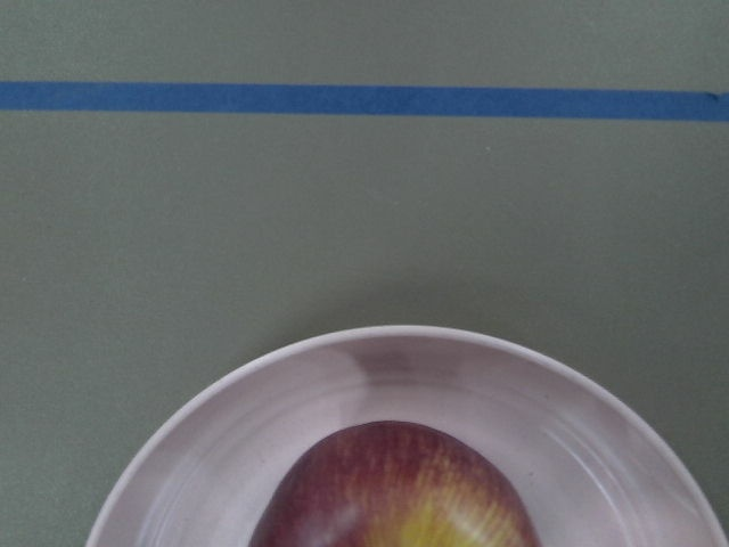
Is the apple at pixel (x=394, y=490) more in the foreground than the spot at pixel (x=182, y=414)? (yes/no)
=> yes
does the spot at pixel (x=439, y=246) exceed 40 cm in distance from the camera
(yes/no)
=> no
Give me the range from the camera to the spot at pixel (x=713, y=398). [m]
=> 0.176 m
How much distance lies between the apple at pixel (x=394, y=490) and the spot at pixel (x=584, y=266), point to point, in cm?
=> 10.0 cm
